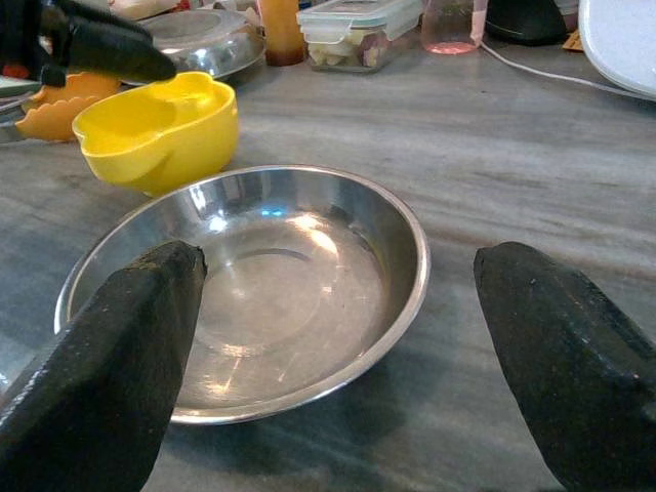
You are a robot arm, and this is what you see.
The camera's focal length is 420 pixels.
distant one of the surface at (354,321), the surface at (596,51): surface at (596,51)
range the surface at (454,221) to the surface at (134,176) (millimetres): 188
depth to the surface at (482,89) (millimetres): 407
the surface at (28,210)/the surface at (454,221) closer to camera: surface at (454,221)
